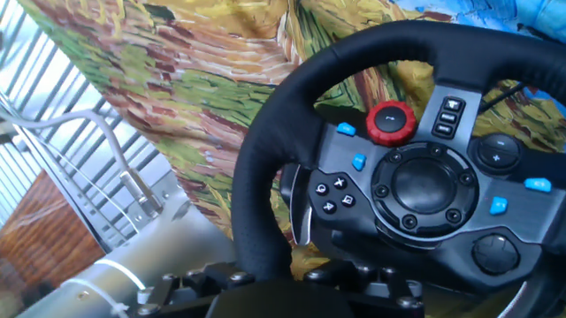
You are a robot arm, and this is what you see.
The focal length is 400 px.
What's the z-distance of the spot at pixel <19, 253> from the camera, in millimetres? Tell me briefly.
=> Somewhere near 1254 mm.
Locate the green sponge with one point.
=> This image doesn't seem to have a green sponge in it.
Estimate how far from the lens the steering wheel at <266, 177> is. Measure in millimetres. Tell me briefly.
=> About 301 mm from the camera.
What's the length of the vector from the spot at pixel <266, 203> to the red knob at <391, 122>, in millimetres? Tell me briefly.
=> It's about 108 mm.
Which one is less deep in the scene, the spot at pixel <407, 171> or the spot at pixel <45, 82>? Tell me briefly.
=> I'd say the spot at pixel <407, 171>.
